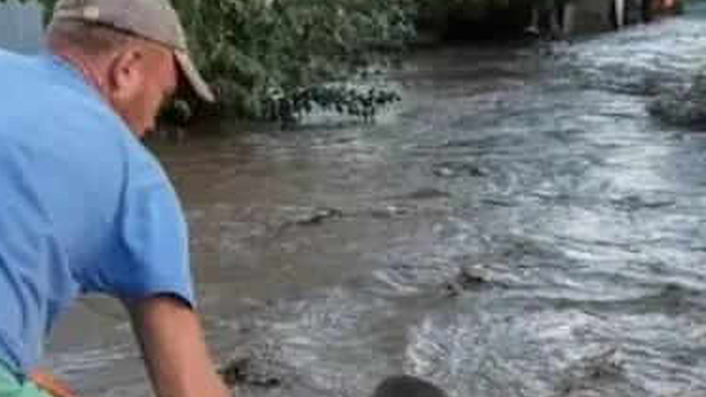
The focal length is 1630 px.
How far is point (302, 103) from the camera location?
15480 millimetres

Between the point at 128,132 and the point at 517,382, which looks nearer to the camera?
the point at 128,132

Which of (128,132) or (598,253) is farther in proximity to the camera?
(598,253)

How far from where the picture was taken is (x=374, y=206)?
438 inches

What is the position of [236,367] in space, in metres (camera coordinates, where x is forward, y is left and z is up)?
(6.83, 0.49, -0.71)

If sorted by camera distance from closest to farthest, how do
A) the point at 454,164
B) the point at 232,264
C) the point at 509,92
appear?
the point at 232,264 → the point at 454,164 → the point at 509,92

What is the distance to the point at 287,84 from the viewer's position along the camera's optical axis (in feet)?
49.5

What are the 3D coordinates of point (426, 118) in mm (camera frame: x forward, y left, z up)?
(16629, -736, 803)

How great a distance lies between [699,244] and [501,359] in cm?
311

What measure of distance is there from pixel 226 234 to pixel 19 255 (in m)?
7.54

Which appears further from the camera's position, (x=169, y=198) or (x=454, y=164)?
(x=454, y=164)

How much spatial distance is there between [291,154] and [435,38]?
16.5 meters

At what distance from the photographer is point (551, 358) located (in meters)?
7.23

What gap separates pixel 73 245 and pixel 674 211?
884 cm

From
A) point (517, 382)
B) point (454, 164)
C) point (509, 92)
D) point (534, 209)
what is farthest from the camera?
point (509, 92)

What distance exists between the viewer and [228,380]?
6.74 m

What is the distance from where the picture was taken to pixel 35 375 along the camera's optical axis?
3147 millimetres

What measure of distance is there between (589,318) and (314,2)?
24.8 ft

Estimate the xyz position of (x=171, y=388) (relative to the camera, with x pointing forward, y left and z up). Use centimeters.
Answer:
(266, 30, -31)

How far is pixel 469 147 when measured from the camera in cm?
1434

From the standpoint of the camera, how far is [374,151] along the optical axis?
1402 centimetres

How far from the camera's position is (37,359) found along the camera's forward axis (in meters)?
2.81

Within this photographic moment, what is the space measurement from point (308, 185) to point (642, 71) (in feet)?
38.1
